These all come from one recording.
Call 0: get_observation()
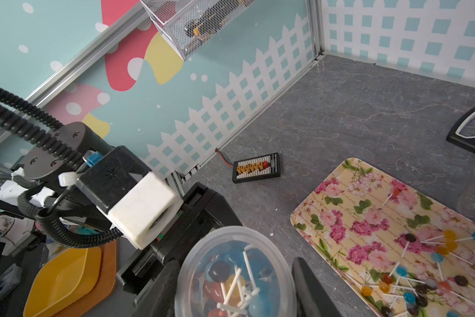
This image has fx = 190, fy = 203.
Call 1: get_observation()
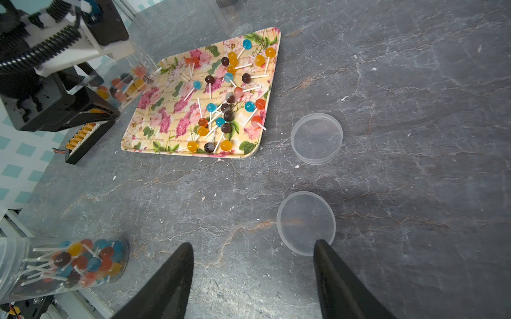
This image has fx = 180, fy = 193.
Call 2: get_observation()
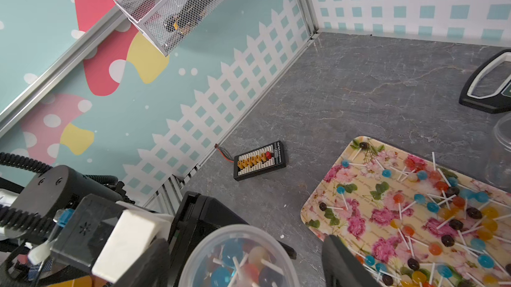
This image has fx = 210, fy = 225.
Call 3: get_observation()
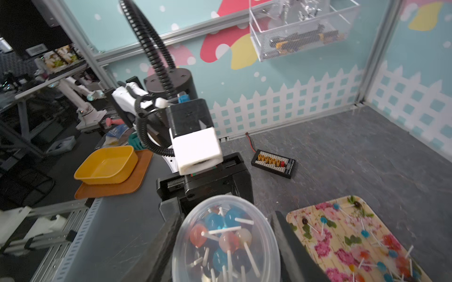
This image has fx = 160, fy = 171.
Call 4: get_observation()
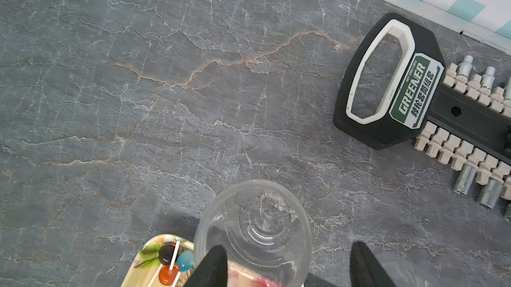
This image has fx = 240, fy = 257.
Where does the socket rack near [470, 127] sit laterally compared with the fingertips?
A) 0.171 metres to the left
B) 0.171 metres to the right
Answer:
B
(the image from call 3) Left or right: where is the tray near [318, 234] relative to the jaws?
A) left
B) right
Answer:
B
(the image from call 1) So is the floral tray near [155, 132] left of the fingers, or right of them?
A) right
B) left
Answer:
B
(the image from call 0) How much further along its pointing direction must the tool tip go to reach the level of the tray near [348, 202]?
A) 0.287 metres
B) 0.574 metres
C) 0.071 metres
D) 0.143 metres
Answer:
A
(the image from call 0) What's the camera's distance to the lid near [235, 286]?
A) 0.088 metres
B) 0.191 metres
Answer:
A
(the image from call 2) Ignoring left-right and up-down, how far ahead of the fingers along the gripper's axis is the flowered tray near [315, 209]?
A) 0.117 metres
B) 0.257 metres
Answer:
B
